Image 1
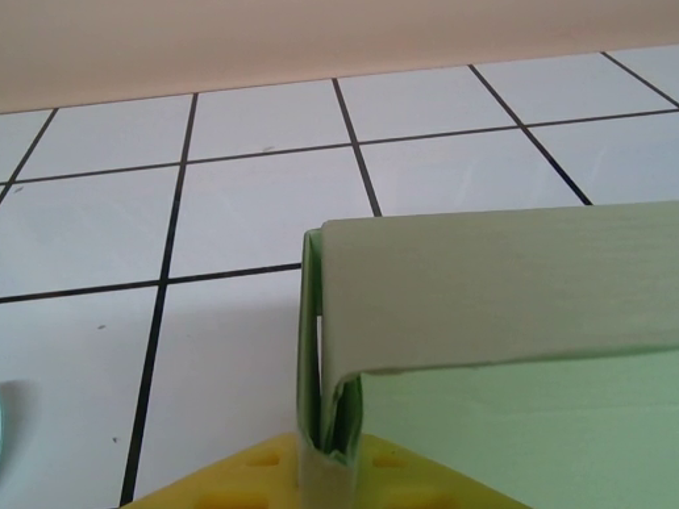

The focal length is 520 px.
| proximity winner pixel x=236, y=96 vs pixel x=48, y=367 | Pixel x=48, y=367. |
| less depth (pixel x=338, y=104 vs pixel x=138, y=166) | Pixel x=138, y=166. |
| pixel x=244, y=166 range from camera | 29 centimetres. |
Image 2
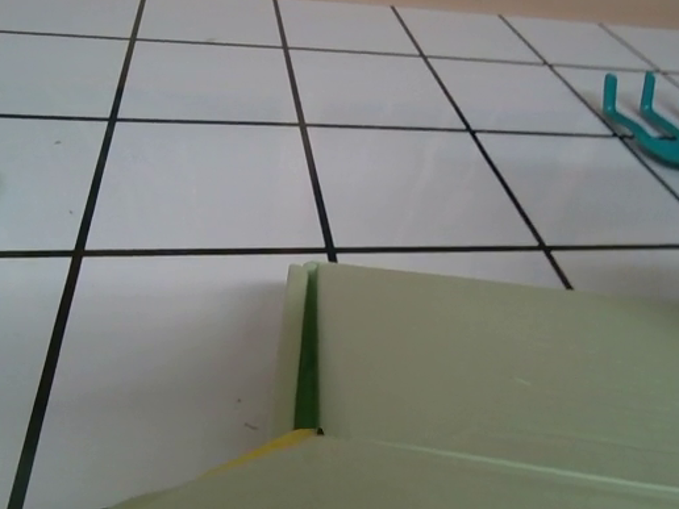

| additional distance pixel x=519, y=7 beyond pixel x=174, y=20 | 13 centimetres. |
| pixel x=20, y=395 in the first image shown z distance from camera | 18 centimetres. |
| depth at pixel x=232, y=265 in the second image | 20 centimetres. |
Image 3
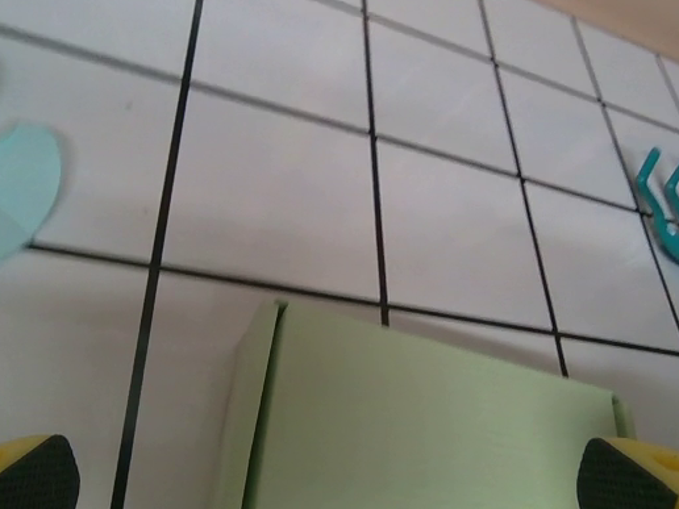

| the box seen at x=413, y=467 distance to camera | 16 centimetres. |
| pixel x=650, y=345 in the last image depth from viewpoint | 30 centimetres. |
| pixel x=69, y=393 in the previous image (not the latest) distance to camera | 15 centimetres. |
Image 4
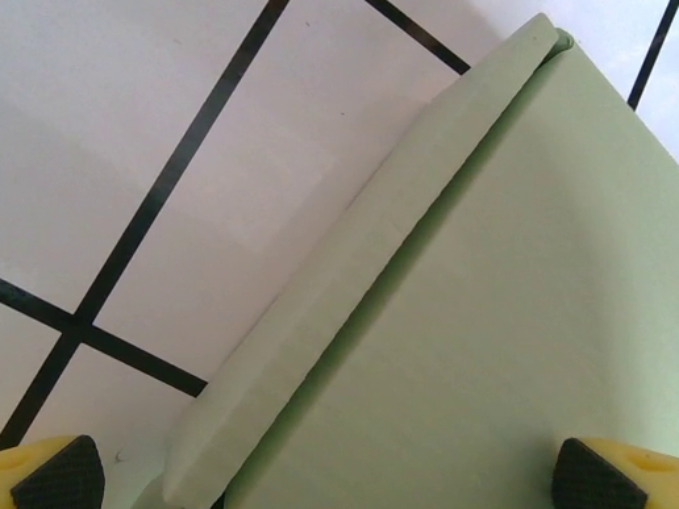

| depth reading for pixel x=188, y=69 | 11 centimetres. |
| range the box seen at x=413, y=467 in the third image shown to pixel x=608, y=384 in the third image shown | 16 centimetres. |
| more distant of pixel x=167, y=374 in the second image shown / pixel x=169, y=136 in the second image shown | Pixel x=169, y=136 in the second image shown. |
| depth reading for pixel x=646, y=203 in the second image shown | 28 centimetres. |
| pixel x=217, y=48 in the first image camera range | 39 centimetres. |
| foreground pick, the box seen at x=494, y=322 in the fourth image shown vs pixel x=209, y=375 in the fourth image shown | The box seen at x=494, y=322 in the fourth image shown. |
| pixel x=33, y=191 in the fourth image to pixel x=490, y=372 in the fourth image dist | 9 centimetres. |
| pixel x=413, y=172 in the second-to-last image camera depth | 28 centimetres. |
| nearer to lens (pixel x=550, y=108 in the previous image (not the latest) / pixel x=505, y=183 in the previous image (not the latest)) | Pixel x=505, y=183 in the previous image (not the latest). |
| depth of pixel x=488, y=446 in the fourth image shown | 9 centimetres. |
